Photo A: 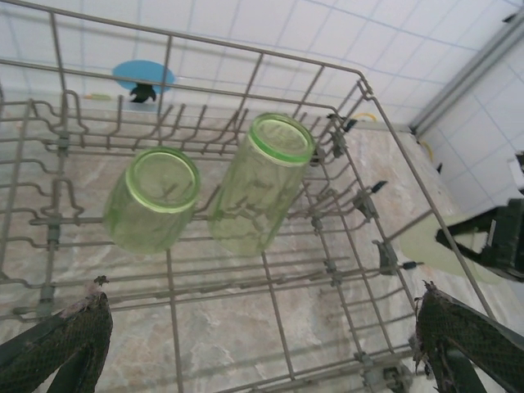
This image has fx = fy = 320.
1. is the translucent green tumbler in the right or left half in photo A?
left
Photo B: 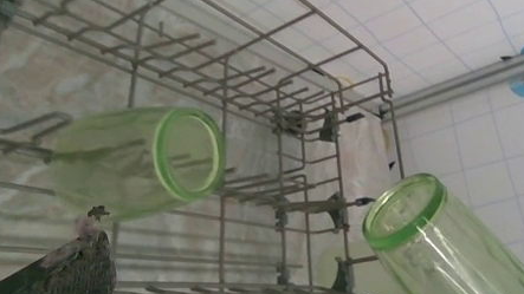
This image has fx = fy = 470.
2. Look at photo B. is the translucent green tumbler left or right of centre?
right
